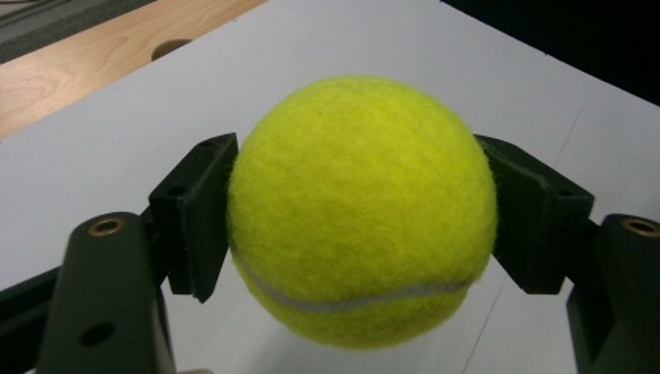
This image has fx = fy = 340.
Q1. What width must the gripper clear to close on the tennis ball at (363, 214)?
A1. Roughly 6.7 cm

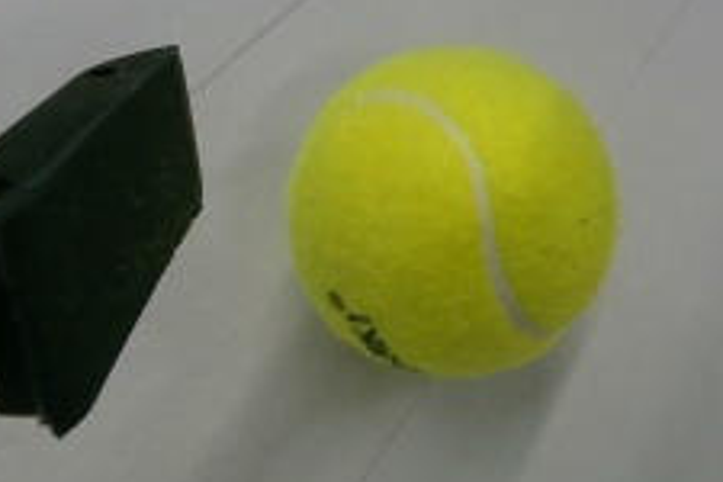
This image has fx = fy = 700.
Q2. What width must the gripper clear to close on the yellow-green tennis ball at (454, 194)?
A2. Roughly 6.0 cm

